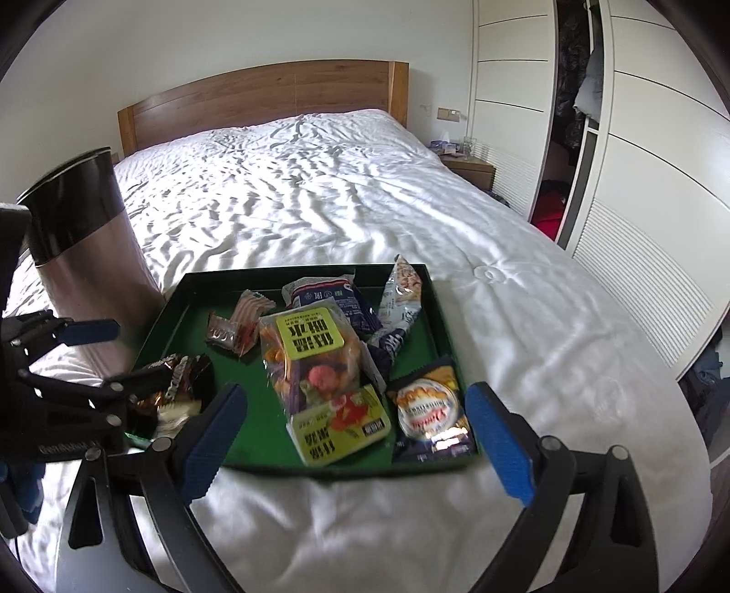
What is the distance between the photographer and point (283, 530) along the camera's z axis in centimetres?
13.6

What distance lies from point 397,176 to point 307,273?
0.445 meters

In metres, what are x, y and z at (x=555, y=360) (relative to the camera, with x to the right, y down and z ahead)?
(0.197, 0.054, 0.223)

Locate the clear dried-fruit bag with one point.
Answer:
[320, 365]

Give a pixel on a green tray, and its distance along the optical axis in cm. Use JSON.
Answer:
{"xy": [274, 272], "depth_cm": 31.2}

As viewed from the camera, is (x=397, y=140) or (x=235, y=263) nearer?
(x=235, y=263)

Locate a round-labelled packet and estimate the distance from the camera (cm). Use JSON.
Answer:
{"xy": [429, 406], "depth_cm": 19.2}

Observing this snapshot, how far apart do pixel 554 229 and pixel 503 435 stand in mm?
1585

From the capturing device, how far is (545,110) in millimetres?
859

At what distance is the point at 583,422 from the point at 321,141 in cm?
124.2

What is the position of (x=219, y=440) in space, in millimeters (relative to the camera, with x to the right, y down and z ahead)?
(-48, 48, 82)

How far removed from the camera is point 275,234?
0.413 m

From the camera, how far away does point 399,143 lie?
108.2cm

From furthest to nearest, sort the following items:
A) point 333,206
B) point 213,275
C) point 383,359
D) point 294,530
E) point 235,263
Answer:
1. point 333,206
2. point 235,263
3. point 213,275
4. point 383,359
5. point 294,530

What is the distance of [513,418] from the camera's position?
8.1 centimetres

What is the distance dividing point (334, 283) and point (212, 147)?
1220 mm

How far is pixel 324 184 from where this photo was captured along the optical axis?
596 mm

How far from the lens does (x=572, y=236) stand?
96.0 centimetres

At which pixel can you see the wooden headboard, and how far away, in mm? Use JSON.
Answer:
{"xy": [265, 91], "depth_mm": 1189}

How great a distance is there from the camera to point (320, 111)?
4.336ft

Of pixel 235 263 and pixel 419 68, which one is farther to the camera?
pixel 419 68

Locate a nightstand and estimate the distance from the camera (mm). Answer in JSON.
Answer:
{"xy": [470, 167], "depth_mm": 1397}
